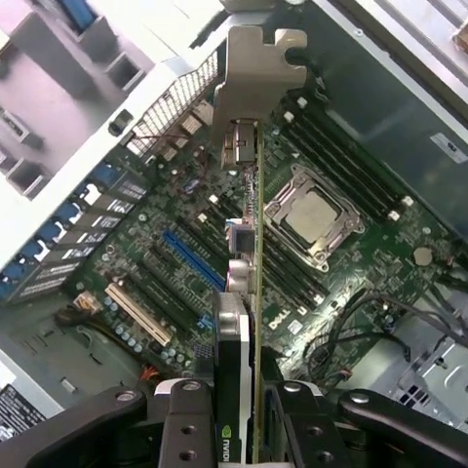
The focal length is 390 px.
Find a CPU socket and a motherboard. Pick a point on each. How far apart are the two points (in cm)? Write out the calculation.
CPU socket: pixel (311, 216), depth ≈ 39.7 cm
Motherboard: pixel (346, 231), depth ≈ 40.0 cm
Gap in the image plane ≈ 4.0 cm
Depth gap = 40.0 - 39.7 = 0.3 cm
Total distance = sqrt(gap in the image plane^2 + depth gap^2) = sqrt(4.0^2 + 0.3^2) = 4.0 cm
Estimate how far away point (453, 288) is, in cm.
41.3
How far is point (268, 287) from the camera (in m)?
0.406
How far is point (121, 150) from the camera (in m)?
0.308
